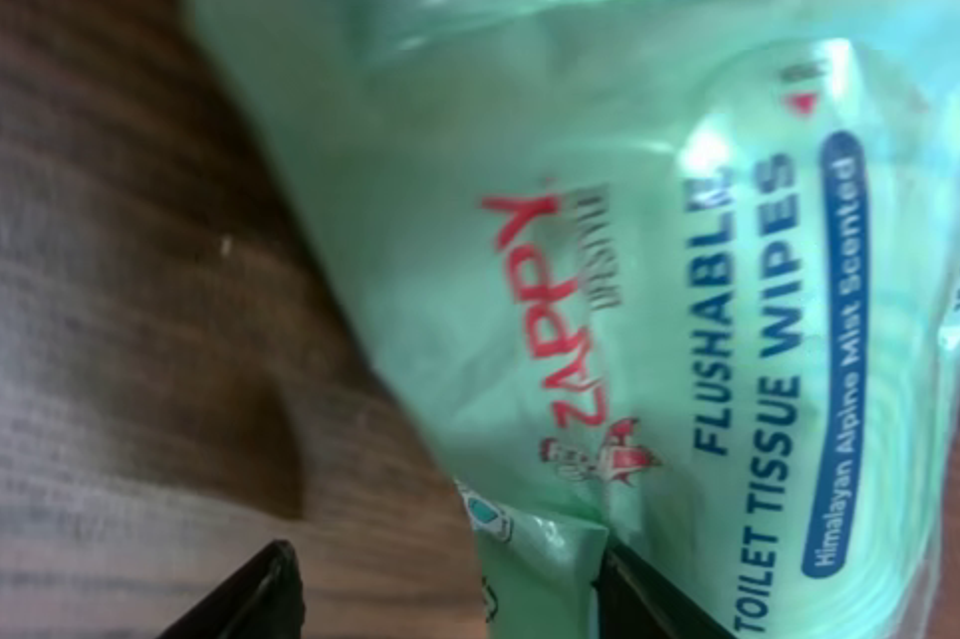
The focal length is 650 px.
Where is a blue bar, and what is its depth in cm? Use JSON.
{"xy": [845, 186], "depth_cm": 7.7}
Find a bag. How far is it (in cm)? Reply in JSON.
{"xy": [656, 192], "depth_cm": 7.7}
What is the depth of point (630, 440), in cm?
8.9
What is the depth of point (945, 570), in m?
0.187
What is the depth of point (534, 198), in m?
0.078
